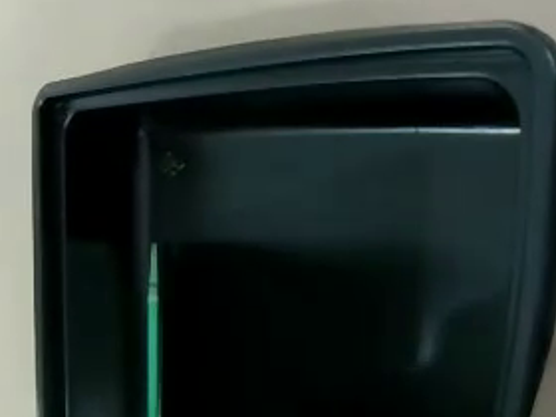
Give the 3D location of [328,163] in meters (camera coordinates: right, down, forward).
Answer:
(0.012, -0.010, 0.162)

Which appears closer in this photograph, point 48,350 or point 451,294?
point 451,294

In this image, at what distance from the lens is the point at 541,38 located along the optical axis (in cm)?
10.0

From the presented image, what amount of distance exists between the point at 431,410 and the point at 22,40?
7.53 inches

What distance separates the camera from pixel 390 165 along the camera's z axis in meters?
0.152

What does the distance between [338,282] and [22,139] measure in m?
0.142

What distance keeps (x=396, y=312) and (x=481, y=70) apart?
61 mm

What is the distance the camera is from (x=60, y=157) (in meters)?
0.184

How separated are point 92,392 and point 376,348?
0.086 meters

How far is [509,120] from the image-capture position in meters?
0.129

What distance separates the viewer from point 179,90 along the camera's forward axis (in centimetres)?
15.4

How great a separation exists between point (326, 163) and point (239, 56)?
36 millimetres

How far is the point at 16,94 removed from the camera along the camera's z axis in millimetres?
248

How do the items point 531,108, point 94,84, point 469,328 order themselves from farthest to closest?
1. point 94,84
2. point 469,328
3. point 531,108

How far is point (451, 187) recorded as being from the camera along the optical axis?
143mm

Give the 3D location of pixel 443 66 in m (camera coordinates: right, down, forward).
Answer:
(0.027, -0.023, 0.113)

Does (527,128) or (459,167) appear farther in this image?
(459,167)

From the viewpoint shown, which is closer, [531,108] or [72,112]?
[531,108]

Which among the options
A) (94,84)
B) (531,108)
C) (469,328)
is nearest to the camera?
(531,108)

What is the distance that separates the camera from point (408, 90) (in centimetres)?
12.6

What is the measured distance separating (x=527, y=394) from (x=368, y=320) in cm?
5.6

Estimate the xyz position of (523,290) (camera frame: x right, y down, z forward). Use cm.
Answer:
(3.7, 1.1, 10.3)

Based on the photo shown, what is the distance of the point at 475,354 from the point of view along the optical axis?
0.139 meters
